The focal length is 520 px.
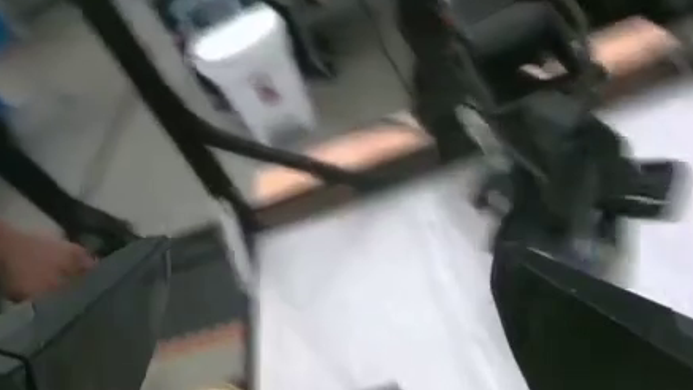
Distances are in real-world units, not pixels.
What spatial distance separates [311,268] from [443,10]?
0.47 meters

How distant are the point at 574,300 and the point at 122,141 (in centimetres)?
373.7

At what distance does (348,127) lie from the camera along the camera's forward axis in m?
2.55

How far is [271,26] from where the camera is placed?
2.39 meters

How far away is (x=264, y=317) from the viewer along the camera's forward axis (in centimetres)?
74.8

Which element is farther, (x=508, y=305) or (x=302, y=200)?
(x=302, y=200)

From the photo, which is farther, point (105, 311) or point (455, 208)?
point (455, 208)

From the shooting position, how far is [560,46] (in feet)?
1.34

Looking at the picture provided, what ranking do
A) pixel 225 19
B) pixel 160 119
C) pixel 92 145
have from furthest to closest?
1. pixel 92 145
2. pixel 225 19
3. pixel 160 119

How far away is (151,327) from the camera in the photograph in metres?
0.09

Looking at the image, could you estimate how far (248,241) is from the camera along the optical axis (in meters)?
0.86

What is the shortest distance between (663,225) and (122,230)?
79.6cm

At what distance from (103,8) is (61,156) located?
357.5cm

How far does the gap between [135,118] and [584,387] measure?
12.970 feet

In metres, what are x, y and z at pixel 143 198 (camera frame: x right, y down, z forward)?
(-1.139, 0.024, 2.771)

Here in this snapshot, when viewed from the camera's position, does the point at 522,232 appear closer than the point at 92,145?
Yes

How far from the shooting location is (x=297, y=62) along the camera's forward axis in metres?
2.86

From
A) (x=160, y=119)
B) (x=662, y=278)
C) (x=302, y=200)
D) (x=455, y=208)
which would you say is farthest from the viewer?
(x=302, y=200)

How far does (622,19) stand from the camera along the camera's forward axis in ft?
7.53

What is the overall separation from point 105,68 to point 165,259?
526.6 cm

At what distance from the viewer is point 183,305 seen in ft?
2.69

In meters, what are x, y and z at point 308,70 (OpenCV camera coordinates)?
(-0.228, -0.730, 2.976)

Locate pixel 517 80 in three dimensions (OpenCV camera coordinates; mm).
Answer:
(131, -89, 408)
